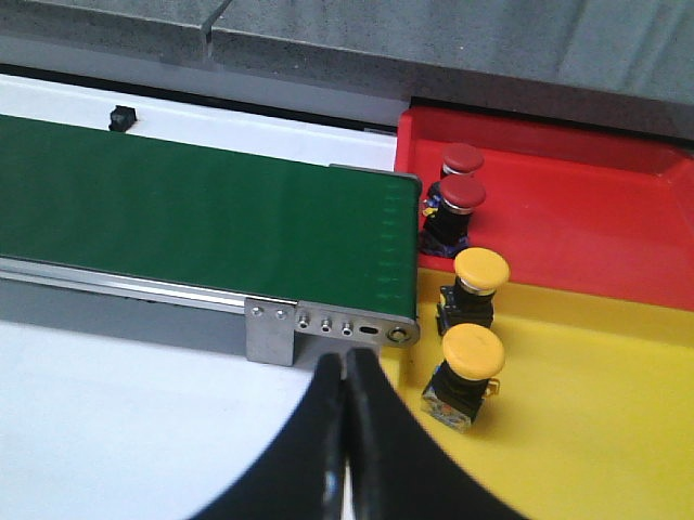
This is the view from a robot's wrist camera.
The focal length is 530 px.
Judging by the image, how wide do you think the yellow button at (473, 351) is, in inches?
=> 1.4in
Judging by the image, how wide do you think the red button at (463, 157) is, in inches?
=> 1.4in
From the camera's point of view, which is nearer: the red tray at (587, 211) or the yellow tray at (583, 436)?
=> The yellow tray
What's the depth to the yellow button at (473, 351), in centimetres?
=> 31.8cm
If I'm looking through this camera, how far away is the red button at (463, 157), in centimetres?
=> 46.1cm
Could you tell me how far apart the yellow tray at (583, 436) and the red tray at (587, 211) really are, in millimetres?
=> 257mm
